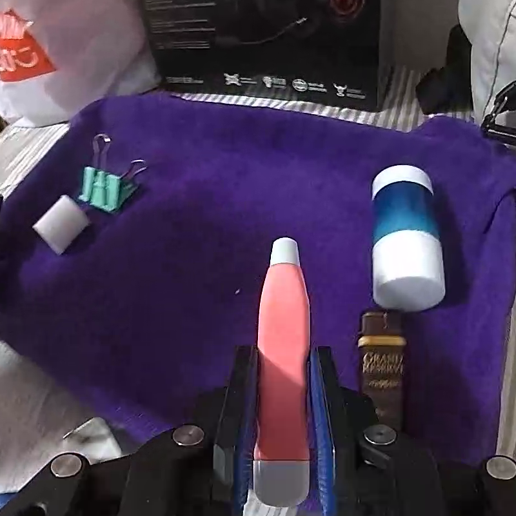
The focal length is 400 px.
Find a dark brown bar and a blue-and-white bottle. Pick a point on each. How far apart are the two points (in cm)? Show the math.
Dark brown bar: pixel (381, 367), depth ~ 17.4 cm
Blue-and-white bottle: pixel (405, 237), depth ~ 18.5 cm
Gap in the image plane ~ 6.2 cm
Depth gap = 18.5 - 17.4 = 1.1 cm
Distance = sqrt(gap in the image plane**2 + depth gap**2) = sqrt(6.2**2 + 1.1**2) = 6.3 cm
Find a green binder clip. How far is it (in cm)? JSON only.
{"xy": [107, 189], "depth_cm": 26.1}
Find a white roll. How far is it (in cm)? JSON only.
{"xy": [59, 220], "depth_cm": 23.6}
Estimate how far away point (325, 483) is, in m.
0.070
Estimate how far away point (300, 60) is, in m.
0.288
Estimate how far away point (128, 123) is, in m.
0.299
